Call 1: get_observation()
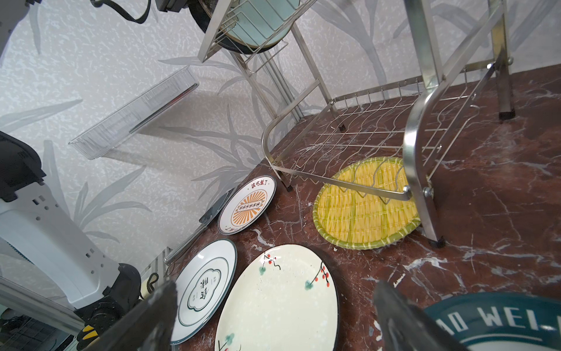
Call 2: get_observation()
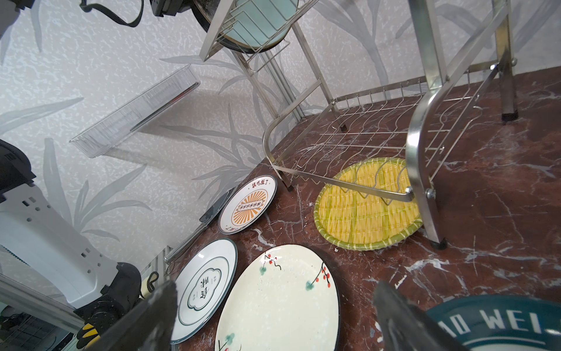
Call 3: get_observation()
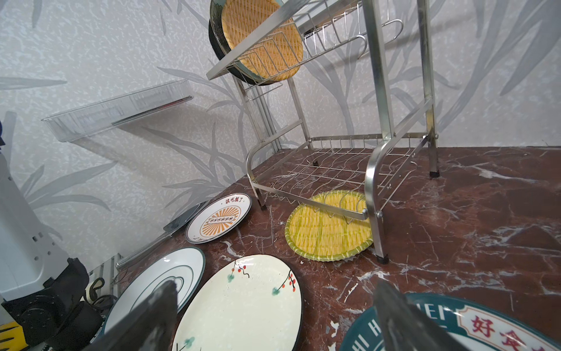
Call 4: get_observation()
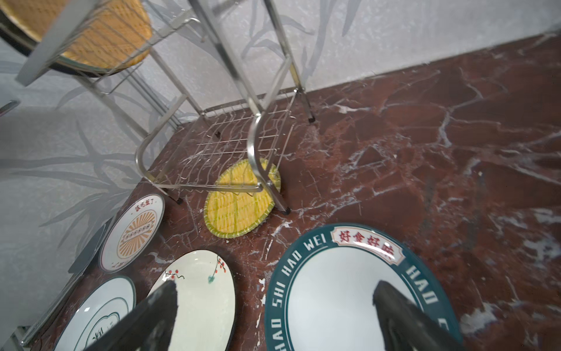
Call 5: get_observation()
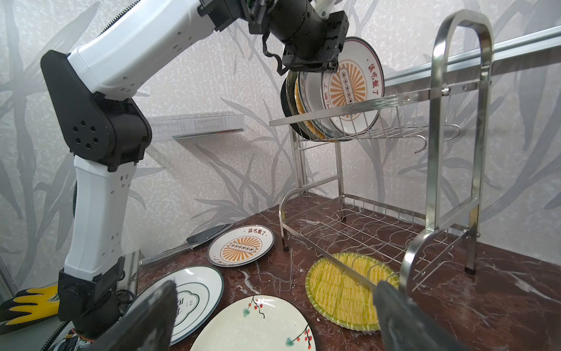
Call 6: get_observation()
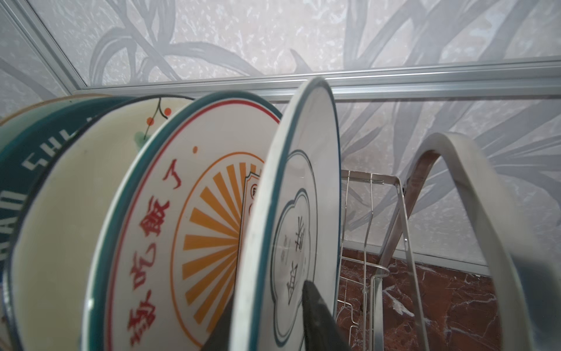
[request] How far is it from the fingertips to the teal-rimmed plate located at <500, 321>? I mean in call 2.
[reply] Roughly 0.203 m.
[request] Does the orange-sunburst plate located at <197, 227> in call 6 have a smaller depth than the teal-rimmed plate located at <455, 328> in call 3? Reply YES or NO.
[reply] YES.
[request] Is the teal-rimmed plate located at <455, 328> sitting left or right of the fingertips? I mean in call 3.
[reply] Right.
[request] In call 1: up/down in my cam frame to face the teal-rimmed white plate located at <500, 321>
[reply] Down.
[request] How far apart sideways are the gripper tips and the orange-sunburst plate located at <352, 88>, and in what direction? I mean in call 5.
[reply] Right: 0.174 m.
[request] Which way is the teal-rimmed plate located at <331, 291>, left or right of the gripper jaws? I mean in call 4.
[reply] Right.
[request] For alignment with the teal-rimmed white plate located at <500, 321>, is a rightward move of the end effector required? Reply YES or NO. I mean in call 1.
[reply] YES.
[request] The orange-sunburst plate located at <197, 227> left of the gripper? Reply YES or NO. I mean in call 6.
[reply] YES.
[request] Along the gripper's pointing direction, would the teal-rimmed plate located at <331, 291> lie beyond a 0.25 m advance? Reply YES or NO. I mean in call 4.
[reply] NO.
